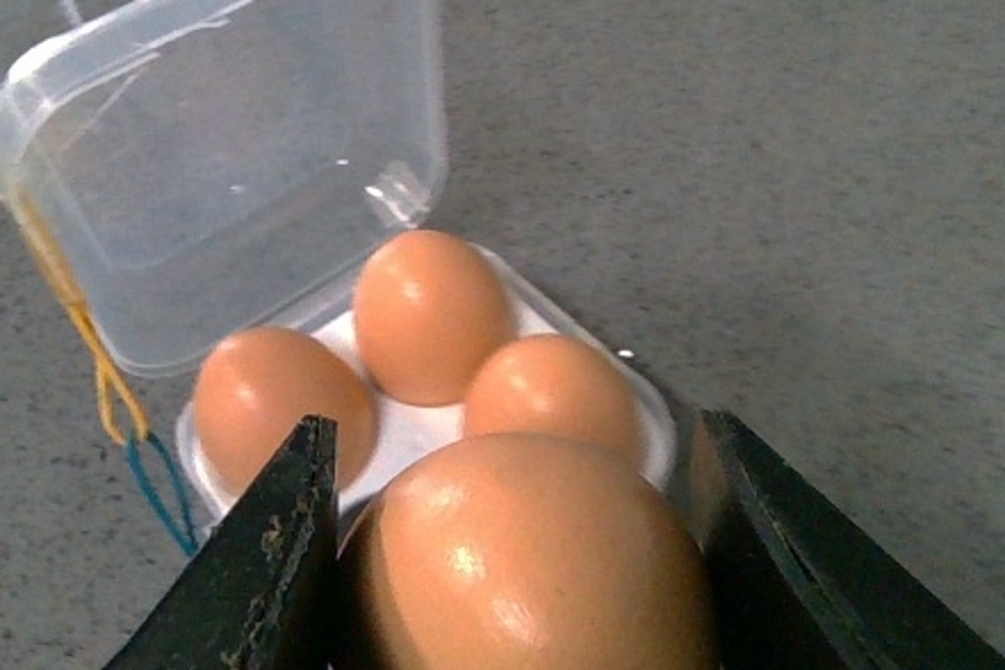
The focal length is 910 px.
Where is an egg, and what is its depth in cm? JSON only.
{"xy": [527, 611], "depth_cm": 7.9}
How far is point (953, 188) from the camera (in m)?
0.298
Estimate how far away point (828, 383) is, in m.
0.255
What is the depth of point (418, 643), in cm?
8.2
